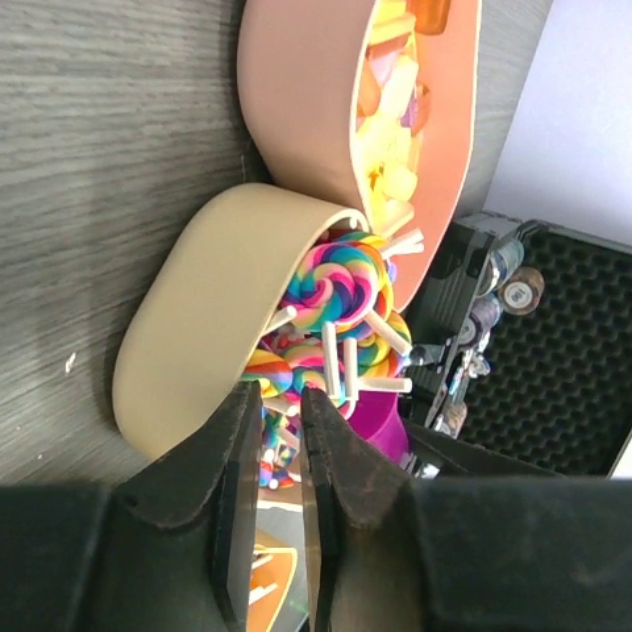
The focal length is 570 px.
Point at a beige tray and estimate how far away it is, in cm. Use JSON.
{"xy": [246, 240], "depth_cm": 16.1}
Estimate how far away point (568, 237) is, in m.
0.642
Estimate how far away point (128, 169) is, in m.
0.147
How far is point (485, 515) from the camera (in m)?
0.032
